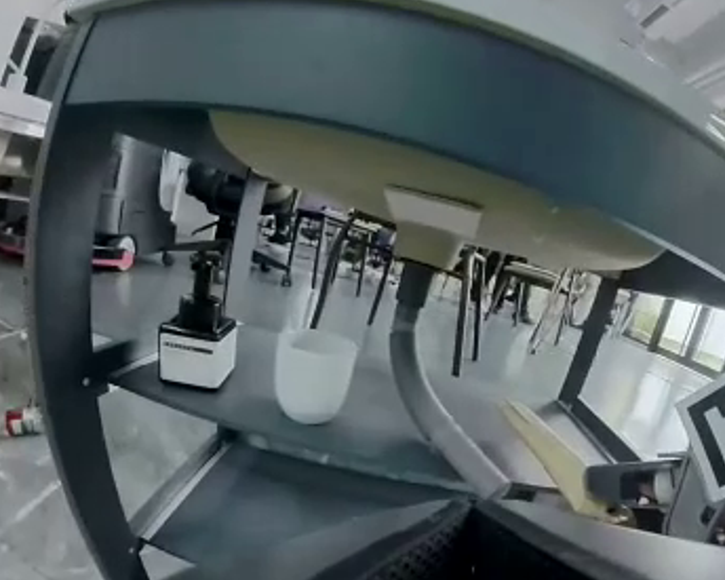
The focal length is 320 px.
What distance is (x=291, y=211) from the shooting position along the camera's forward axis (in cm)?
181.6

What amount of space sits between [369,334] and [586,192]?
1.061 metres

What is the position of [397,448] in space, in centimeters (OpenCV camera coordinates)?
(2.9, 16.0, 30.2)

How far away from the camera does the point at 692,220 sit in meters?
0.138

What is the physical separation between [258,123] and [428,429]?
31.6 centimetres

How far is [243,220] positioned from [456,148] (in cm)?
46.7

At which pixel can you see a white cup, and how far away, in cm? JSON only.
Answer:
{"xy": [317, 372], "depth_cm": 30.5}

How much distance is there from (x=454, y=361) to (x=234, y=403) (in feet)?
1.846

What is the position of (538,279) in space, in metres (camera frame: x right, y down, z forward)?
(1.122, -0.102, 1.872)

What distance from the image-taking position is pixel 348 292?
2.001 m

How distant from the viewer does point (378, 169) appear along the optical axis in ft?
0.856

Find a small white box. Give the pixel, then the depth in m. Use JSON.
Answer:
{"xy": [194, 351], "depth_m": 0.332}

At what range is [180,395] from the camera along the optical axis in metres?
0.327

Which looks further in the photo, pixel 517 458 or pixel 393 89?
pixel 517 458

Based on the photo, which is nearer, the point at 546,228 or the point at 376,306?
the point at 546,228

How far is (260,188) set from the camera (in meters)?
0.579

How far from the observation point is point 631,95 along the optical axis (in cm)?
14.1

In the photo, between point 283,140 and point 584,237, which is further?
point 283,140

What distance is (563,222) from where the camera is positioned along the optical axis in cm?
23.0
